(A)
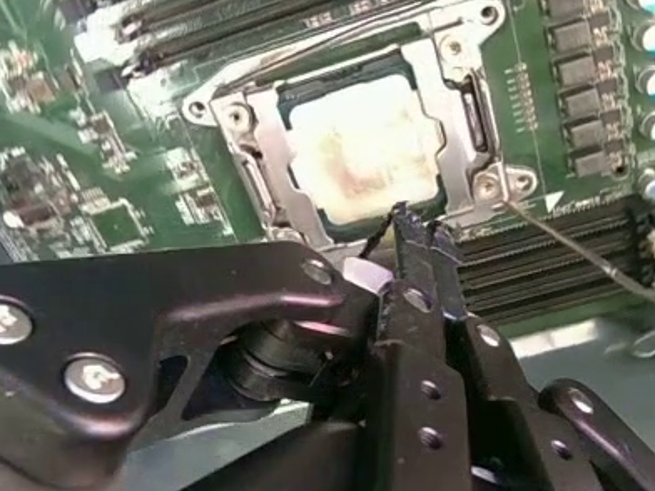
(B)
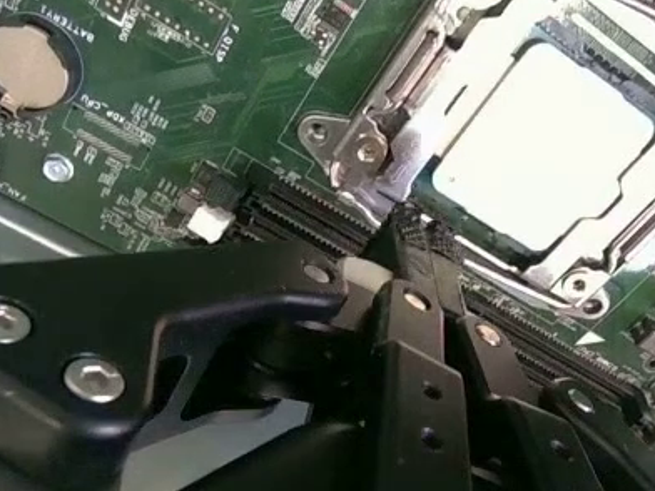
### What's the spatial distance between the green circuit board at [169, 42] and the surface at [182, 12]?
8 millimetres

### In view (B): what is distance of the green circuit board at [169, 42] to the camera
161 millimetres

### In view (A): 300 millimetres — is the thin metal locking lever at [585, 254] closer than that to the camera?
yep

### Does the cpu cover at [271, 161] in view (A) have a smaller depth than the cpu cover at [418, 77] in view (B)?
nope

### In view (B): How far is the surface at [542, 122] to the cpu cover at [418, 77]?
31 millimetres

